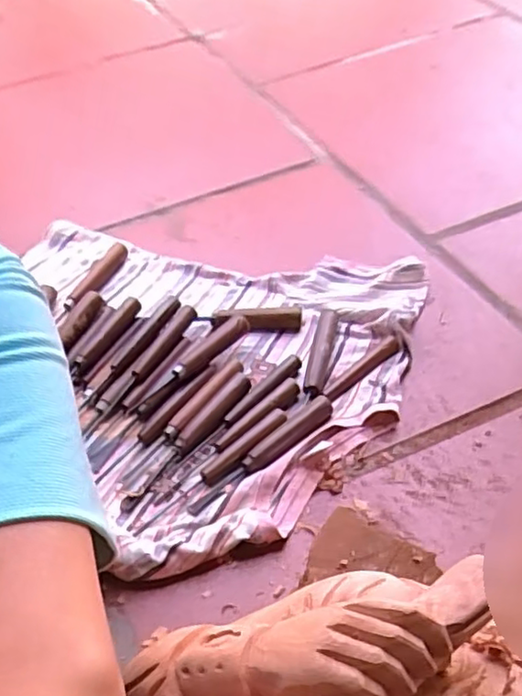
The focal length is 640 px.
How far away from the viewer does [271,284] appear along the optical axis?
0.824 metres

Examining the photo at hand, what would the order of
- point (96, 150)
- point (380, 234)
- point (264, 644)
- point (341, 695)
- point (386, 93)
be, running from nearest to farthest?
1. point (341, 695)
2. point (264, 644)
3. point (380, 234)
4. point (386, 93)
5. point (96, 150)

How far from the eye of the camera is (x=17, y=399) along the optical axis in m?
0.232

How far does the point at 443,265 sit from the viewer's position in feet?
2.817

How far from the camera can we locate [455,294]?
2.682 feet

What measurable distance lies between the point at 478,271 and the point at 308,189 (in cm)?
29.4

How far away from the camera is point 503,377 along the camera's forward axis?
2.321 ft

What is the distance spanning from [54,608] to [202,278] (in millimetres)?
693

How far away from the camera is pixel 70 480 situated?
0.220m

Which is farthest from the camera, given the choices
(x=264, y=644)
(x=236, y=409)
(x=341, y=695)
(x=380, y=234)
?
(x=380, y=234)

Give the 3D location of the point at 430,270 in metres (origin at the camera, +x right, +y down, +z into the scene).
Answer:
(0.203, -0.083, 0.835)

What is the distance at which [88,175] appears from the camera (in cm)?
146.1

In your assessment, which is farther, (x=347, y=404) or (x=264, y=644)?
(x=347, y=404)

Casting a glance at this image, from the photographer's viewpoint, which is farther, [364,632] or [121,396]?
[121,396]

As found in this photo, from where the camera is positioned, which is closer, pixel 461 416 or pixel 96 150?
pixel 461 416

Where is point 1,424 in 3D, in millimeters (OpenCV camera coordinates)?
(-91, 27, 220)

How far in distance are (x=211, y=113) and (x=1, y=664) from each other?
132.1cm

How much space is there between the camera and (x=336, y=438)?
0.630 m

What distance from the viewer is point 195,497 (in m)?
0.588

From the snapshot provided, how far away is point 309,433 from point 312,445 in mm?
13

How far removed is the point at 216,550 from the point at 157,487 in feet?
0.333

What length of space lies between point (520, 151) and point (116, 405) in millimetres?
751

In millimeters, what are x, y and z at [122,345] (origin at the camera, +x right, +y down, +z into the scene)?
(-158, 3, 739)
